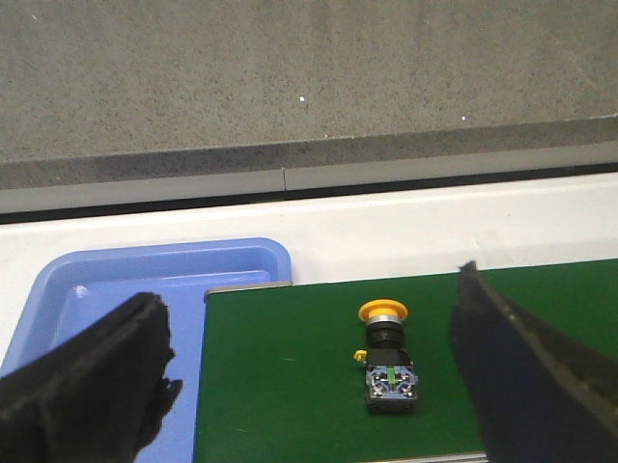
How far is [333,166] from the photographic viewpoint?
0.566 m

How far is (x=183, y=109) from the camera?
57.2cm

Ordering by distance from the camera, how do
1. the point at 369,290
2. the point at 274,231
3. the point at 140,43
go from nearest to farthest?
the point at 369,290 < the point at 274,231 < the point at 140,43

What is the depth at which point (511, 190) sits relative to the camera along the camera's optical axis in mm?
595

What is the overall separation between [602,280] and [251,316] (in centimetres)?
30.3

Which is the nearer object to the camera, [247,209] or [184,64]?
[247,209]

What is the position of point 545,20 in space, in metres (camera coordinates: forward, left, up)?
(0.693, -0.341, 0.275)

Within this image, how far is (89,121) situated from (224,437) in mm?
399

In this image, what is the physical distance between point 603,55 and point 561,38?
2.41 inches

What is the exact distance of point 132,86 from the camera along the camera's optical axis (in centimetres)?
61.0

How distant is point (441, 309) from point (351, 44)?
42.2 cm

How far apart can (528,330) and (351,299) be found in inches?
13.25

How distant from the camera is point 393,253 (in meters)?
0.533

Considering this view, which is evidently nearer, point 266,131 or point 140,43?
point 266,131

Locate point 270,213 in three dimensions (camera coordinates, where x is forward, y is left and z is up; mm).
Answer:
(580, 48, -4)

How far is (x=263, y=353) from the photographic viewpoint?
0.382 m

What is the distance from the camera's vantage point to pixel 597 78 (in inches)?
22.99

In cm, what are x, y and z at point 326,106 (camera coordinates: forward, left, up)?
(57.3, -2.1, 12.5)

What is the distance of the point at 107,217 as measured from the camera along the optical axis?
58.3cm

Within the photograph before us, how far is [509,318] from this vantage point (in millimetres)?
87

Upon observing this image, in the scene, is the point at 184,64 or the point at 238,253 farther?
the point at 184,64

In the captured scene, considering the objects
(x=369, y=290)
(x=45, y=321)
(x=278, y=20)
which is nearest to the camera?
(x=369, y=290)

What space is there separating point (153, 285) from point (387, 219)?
10.89 inches
